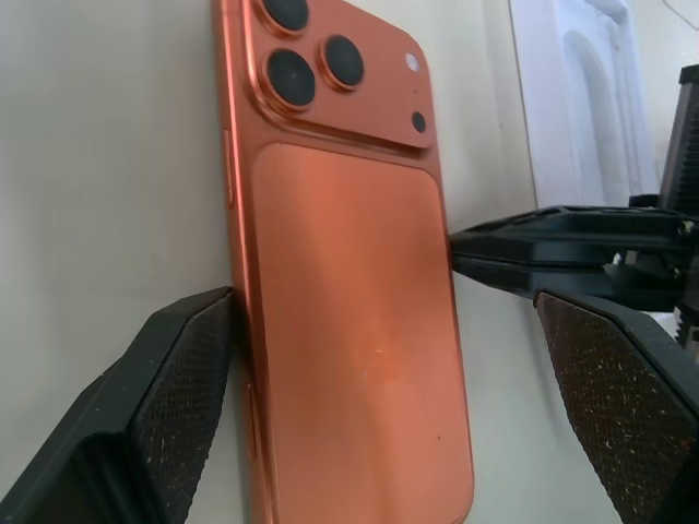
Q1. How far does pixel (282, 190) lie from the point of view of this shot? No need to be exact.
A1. 0.10m

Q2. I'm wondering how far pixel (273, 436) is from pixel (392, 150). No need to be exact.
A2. 0.08m

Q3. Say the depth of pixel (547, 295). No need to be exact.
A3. 0.10m

